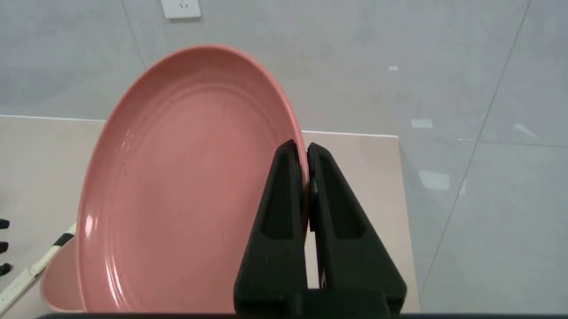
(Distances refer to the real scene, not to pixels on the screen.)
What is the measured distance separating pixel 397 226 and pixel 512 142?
37.1 centimetres

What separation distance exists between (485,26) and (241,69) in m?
0.54

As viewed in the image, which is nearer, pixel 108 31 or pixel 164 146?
pixel 164 146

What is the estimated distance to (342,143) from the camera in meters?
0.62

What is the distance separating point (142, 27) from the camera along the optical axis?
24.92 inches

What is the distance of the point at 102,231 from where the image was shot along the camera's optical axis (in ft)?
0.61

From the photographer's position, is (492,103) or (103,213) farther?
(492,103)

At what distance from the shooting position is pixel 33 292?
40.7 cm

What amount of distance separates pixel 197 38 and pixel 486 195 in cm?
76.6

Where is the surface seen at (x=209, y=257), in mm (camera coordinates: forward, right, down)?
(154, -39, 51)

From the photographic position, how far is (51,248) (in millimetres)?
454

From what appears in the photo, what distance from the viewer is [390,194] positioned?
1.609 feet

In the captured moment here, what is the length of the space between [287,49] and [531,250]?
797 mm

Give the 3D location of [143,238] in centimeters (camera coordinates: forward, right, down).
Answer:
(17.9, -8.6, 4.8)

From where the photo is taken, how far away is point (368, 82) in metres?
0.61

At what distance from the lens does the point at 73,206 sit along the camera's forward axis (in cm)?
55.2

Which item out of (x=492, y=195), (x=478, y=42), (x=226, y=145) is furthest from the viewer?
(x=492, y=195)

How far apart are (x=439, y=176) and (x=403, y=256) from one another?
36.9 centimetres

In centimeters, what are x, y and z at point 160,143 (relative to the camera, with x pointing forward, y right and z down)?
(18.6, -7.8, -1.1)

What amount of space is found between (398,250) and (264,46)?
0.48 metres

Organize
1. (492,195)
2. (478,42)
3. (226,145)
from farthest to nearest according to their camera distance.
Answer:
(492,195) > (478,42) > (226,145)

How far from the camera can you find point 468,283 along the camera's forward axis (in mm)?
849

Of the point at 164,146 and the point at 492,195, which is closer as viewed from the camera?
the point at 164,146
